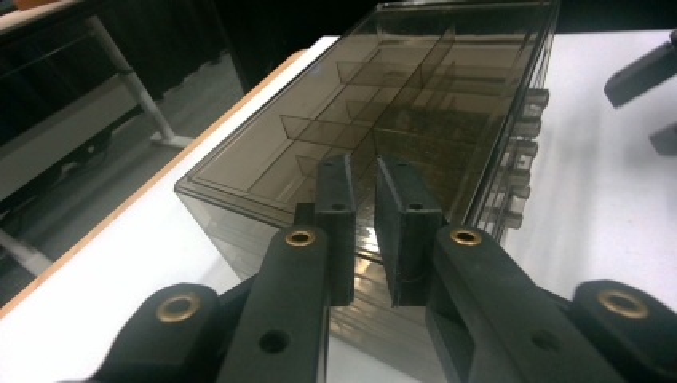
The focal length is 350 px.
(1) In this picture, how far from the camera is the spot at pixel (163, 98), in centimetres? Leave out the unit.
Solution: 230
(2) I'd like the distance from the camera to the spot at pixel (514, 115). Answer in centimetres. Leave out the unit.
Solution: 15
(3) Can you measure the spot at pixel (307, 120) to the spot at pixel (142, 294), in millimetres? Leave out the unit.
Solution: 177
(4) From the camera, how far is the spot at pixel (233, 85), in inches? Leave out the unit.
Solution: 88
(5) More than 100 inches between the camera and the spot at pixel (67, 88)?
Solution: No
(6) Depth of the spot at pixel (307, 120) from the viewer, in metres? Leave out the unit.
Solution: 0.21
